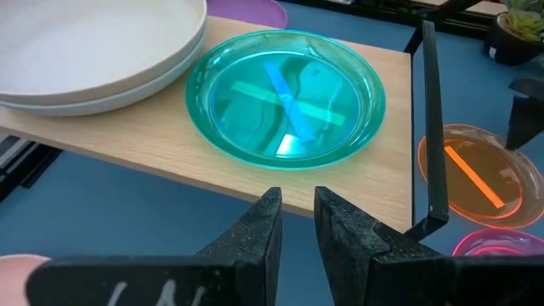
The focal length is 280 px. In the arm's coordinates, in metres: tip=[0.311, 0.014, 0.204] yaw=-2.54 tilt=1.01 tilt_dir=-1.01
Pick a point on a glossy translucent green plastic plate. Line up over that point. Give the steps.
Glossy translucent green plastic plate: pixel (286, 94)
Where the gripper would land: (286, 255)
Error right in the picture ≈ 0.002 m
Error up in the picture ≈ 0.127 m
Picture right, in the arm's axes = (cos(yaw), sin(yaw)) = (cos(-2.54), sin(-2.54)) = (-0.824, -0.566)
Picture up, in the arm's axes = (-sin(yaw), cos(yaw)) = (0.566, -0.824)
Move = error right × picture right + error up × picture up = 0.002 × (-0.824, -0.566) + 0.127 × (0.566, -0.824) = (0.070, -0.106) m
Target = tip + move = (0.311, 0.014) + (0.070, -0.106) = (0.381, -0.092) m
Length of the move = √(0.070² + (-0.106)²) = 0.127 m
Lined up before the move (within 0.02 m)? 0.127 ≥ 0.02, so no
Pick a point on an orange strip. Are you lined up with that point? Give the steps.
Orange strip: pixel (480, 184)
Where the gripper would land: (286, 255)
Error right in the picture ≈ 0.269 m
Error up in the picture ≈ 0.137 m
Picture right, in the arm's axes = (cos(yaw), sin(yaw)) = (cos(-2.54), sin(-2.54)) = (-0.824, -0.566)
Picture up, in the arm's axes = (-sin(yaw), cos(yaw)) = (0.566, -0.824)
Move = error right × picture right + error up × picture up = 0.269 × (-0.824, -0.566) + 0.137 × (0.566, -0.824) = (-0.144, -0.265) m
Target = tip + move = (0.311, 0.014) + (-0.144, -0.265) = (0.167, -0.251) m
Length of the move = √((-0.144)² + (-0.265)²) = 0.302 m
Lined up (within 0.02 m)? 0.302 ≥ 0.02, so no
